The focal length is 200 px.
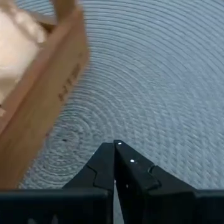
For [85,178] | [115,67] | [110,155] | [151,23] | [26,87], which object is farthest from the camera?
[151,23]

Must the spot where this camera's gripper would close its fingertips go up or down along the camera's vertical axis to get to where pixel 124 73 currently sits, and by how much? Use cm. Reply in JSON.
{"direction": "up", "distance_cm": 4.9}

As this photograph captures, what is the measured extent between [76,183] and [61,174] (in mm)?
71

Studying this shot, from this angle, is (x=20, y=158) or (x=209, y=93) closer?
(x=20, y=158)

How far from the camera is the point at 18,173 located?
0.397ft

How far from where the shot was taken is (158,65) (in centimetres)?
16.4

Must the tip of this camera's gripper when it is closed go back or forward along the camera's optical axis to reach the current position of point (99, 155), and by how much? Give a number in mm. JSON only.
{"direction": "back", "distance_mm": 25}

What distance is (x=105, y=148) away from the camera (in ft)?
0.307

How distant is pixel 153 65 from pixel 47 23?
85mm

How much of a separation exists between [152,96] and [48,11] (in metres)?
0.134

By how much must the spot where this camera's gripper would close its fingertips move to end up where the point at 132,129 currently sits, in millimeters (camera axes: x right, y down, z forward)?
(12, -7, 30)

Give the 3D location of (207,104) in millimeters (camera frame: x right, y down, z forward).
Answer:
(66, -5, 148)

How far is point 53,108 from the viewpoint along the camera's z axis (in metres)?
0.135

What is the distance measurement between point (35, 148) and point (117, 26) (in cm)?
12.8

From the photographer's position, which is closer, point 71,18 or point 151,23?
point 71,18

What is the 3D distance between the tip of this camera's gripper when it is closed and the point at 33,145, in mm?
54

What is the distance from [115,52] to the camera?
0.560ft

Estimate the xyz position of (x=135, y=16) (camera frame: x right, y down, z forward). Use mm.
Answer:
(21, -89, 190)

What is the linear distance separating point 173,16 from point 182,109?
0.096 metres

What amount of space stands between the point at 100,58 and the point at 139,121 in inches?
2.51

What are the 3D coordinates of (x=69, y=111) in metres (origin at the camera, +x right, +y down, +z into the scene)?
(-0.031, -0.001, 0.147)

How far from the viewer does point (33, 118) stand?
4.66 inches

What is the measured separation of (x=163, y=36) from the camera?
0.178 m

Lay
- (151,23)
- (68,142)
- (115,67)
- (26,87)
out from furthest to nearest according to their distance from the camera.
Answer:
(151,23), (115,67), (68,142), (26,87)

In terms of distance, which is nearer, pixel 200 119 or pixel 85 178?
pixel 85 178

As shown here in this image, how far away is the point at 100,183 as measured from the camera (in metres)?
0.062

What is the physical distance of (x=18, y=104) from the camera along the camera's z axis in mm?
104
